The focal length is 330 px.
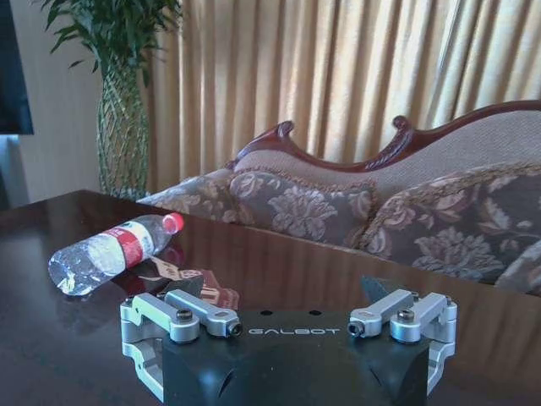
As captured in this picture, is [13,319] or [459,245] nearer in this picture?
[13,319]

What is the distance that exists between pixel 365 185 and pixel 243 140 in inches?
49.06

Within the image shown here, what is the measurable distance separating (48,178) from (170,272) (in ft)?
8.36

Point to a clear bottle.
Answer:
(110,252)

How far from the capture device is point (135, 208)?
70.6 cm

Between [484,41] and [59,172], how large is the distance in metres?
2.97

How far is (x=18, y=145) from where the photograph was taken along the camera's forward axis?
7.370 feet

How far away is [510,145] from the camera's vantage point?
135.4 centimetres

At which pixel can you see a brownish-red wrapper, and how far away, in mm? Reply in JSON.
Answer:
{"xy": [216, 297], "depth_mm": 363}

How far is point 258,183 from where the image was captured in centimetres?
159.4

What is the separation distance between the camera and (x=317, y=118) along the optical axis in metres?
2.23

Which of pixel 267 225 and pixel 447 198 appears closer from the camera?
pixel 447 198

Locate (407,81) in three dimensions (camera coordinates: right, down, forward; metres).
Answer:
(0.826, -0.724, 1.934)

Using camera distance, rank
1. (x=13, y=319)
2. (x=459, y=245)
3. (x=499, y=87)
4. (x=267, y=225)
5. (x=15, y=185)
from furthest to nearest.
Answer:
(x=15, y=185) → (x=499, y=87) → (x=267, y=225) → (x=459, y=245) → (x=13, y=319)

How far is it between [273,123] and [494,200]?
1.50 meters

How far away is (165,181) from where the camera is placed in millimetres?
2867

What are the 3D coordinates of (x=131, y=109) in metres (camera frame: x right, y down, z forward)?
(-0.801, -0.563, 1.945)

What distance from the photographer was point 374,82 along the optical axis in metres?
2.02

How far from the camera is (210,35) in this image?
2336 millimetres
